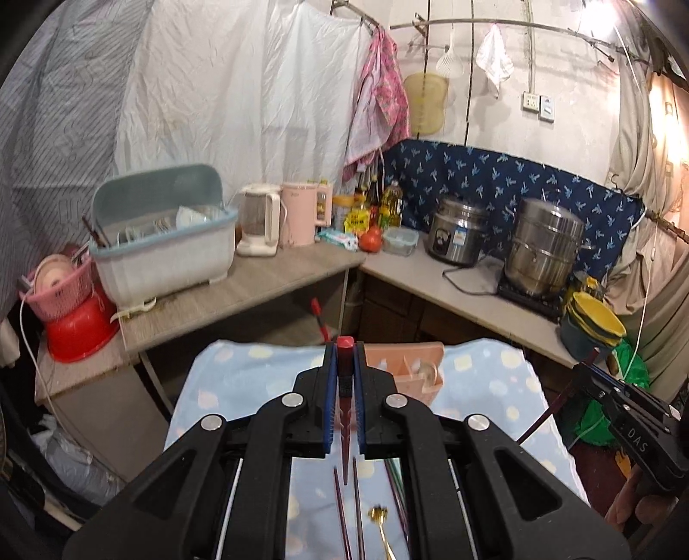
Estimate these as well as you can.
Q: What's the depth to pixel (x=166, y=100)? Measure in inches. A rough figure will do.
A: 20 inches
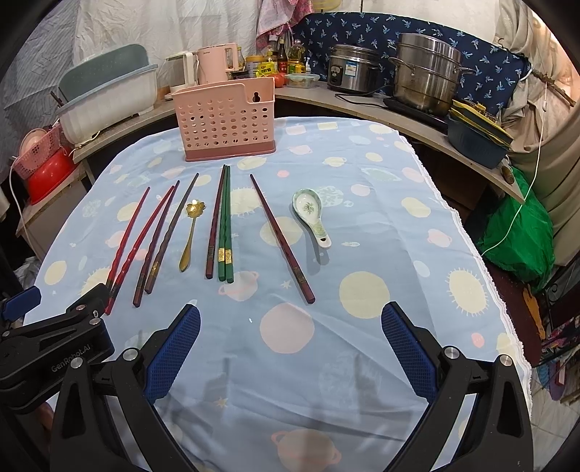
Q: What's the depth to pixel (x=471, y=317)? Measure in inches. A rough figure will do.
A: 7 inches
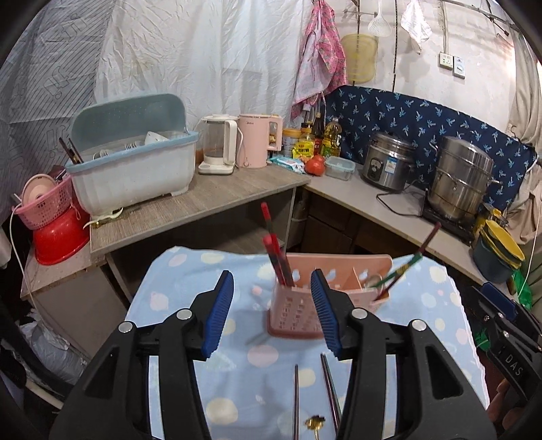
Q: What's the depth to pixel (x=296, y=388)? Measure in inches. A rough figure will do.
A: 9 inches
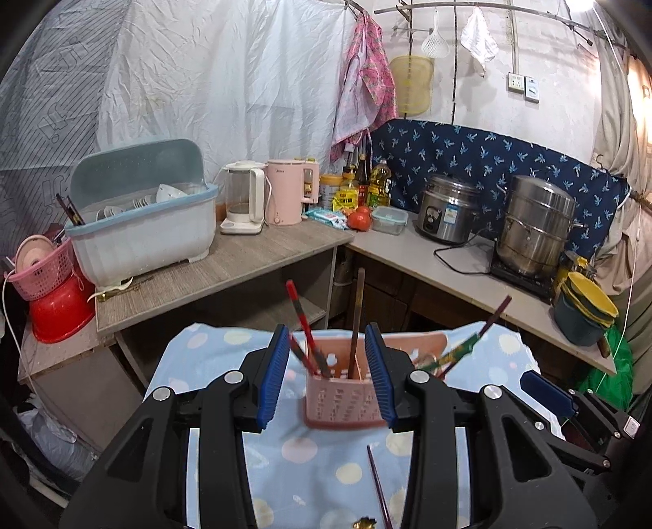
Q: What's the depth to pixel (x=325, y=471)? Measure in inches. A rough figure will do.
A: 10 inches
